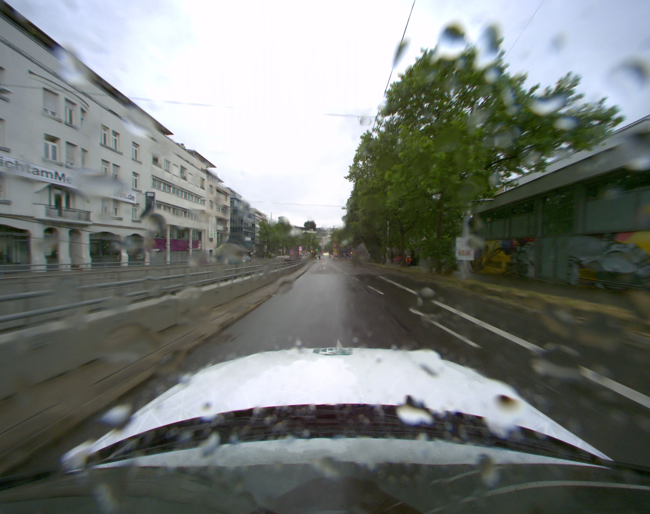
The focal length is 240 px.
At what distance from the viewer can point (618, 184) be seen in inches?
464

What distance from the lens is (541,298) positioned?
7.13 metres

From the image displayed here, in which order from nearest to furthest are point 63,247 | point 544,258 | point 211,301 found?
point 211,301 < point 544,258 < point 63,247

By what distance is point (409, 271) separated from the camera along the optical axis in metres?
20.3

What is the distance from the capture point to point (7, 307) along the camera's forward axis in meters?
8.60

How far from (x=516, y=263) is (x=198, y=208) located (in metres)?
46.2

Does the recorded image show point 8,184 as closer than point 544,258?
No

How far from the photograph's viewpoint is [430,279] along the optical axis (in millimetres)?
14438

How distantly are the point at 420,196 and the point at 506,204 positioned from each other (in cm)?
1091

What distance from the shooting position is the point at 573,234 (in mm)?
12138

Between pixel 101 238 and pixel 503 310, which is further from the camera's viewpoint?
pixel 101 238

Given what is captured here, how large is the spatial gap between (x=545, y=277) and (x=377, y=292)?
37.8ft

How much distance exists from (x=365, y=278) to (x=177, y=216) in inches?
1318

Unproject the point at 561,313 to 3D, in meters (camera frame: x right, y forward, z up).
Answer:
(5.65, 5.92, -1.39)

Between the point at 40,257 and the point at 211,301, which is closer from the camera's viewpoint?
the point at 211,301

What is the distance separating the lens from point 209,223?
47.4 metres

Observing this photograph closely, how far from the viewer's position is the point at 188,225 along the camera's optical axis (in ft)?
132

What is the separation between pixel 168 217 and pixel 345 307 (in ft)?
121

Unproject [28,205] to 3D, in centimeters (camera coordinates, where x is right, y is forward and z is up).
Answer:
(-2214, 1788, 364)

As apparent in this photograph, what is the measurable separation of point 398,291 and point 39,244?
26418 millimetres

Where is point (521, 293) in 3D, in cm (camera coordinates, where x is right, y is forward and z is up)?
(630, 798, -121)

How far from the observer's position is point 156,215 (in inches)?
1271

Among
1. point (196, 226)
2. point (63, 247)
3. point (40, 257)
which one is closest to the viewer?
point (40, 257)
